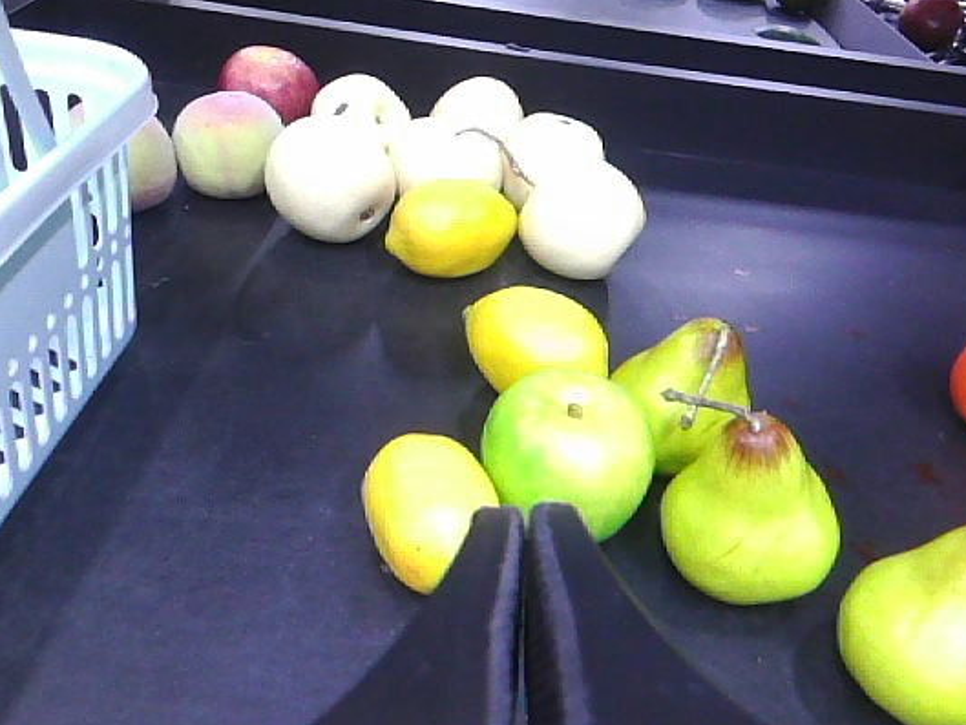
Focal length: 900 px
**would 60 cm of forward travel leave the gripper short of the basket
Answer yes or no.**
No

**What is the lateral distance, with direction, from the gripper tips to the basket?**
Left: 19.2 cm

